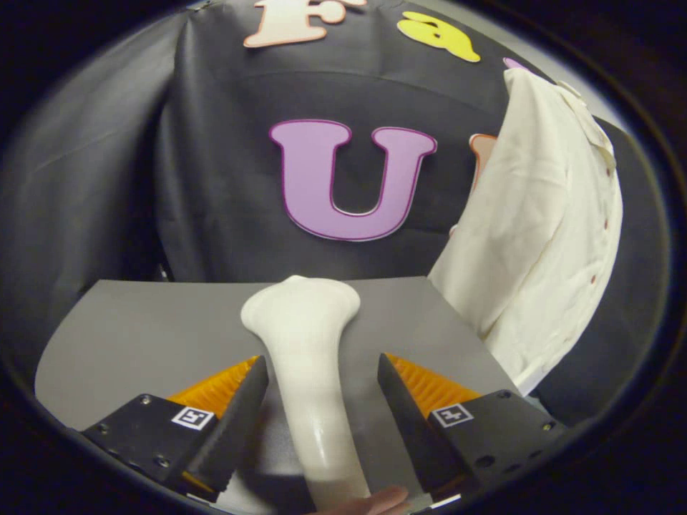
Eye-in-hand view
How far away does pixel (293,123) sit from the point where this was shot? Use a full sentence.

By my estimate, pixel (293,123) is 37.4 centimetres from the camera.

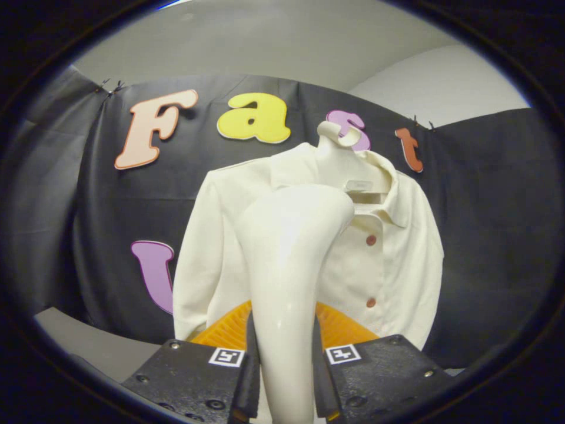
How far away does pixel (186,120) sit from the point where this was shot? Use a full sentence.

By my estimate, pixel (186,120) is 49.2 centimetres from the camera.

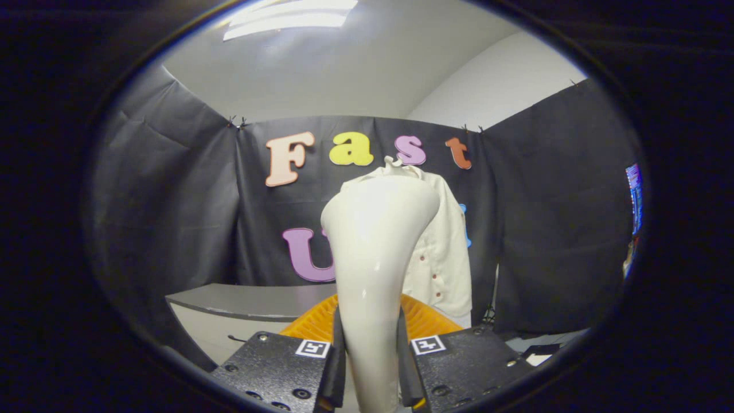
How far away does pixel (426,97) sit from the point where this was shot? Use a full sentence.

By my estimate, pixel (426,97) is 201.4 centimetres from the camera.

